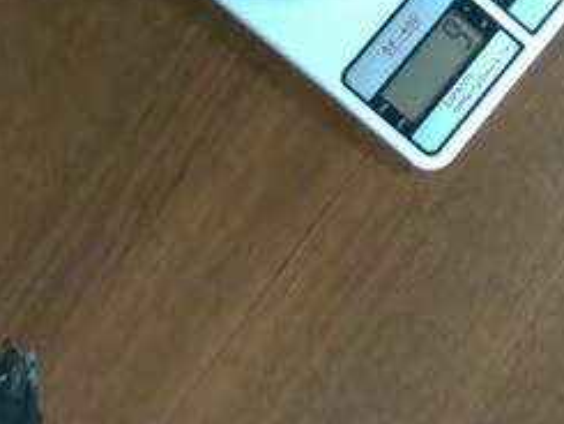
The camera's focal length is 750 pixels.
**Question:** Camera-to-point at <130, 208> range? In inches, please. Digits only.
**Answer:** 14.1

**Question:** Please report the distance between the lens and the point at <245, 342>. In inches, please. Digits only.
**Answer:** 13.8

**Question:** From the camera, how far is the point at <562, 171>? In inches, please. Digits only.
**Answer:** 13.2

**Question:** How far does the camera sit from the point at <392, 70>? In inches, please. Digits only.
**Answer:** 12.9

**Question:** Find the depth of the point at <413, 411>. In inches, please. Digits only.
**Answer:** 13.4

